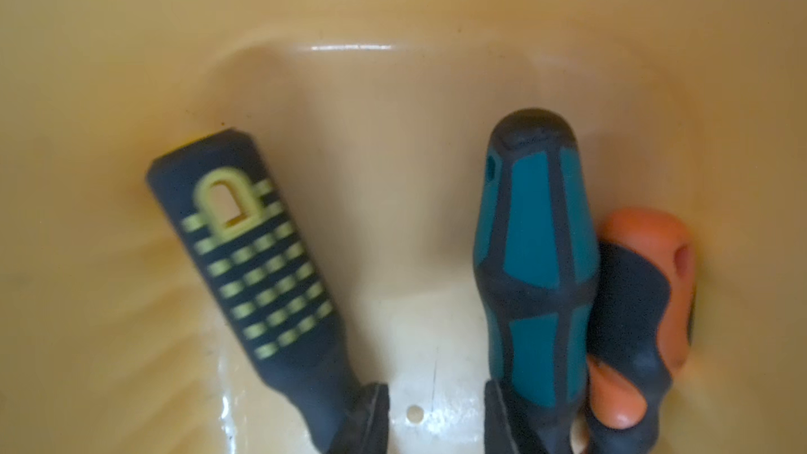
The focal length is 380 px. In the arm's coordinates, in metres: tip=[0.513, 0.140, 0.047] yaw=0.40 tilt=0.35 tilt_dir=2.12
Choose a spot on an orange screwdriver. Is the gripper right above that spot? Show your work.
Orange screwdriver: pixel (640, 317)
Going straight down, the gripper lands at: (443, 351)
Offset right in the image ~ 0.046 m
Offset up in the image ~ 0.024 m
Image right, in the arm's axes = (cos(yaw), sin(yaw)) = (cos(0.40), sin(0.40)) = (0.921, 0.389)
Image up, in the arm's axes = (-sin(yaw), cos(yaw)) = (-0.389, 0.921)
Move = offset right * image right + offset up * image up = 0.046 * (0.921, 0.389) + 0.024 * (-0.389, 0.921) = (0.033, 0.040) m
Goal = tip + move = (0.513, 0.140) + (0.033, 0.040) = (0.546, 0.180) m
Length of the move = sqrt(0.033**2 + 0.040**2) = 0.052 m
Lined up (within 0.02 m)? 0.052 >= 0.02, so no
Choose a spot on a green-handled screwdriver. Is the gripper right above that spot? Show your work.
Green-handled screwdriver: pixel (211, 183)
Going straight down, the gripper lands at: (443, 351)
Offset right in the image ~ -0.057 m
Offset up in the image ~ 0.051 m
Image right, in the arm's axes = (cos(yaw), sin(yaw)) = (cos(0.40), sin(0.40)) = (0.921, 0.389)
Image up, in the arm's axes = (-sin(yaw), cos(yaw)) = (-0.389, 0.921)
Move = offset right * image right + offset up * image up = -0.057 * (0.921, 0.389) + 0.051 * (-0.389, 0.921) = (-0.072, 0.025) m
Goal = tip + move = (0.513, 0.140) + (-0.072, 0.025) = (0.441, 0.165) m
Length of the move = sqrt((-0.072)**2 + 0.025**2) = 0.076 m
Lined up (within 0.02 m)? 0.076 >= 0.02, so no
